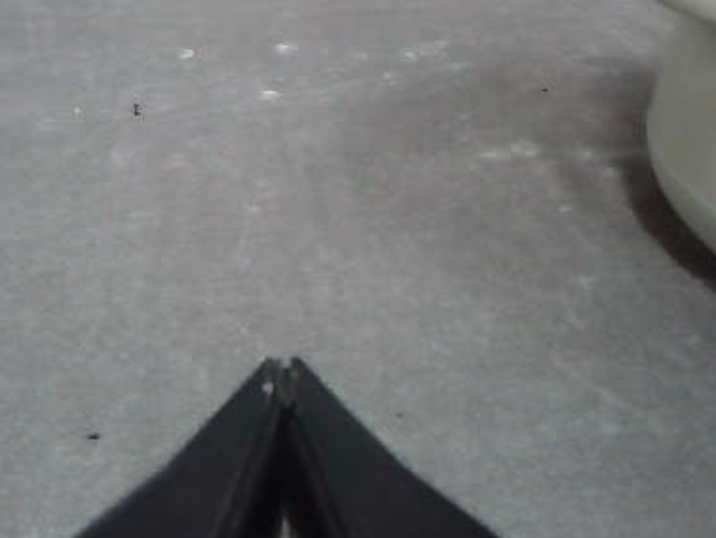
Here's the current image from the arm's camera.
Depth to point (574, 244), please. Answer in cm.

37.8 centimetres

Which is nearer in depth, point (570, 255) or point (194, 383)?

point (194, 383)

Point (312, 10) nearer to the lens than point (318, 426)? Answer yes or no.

no

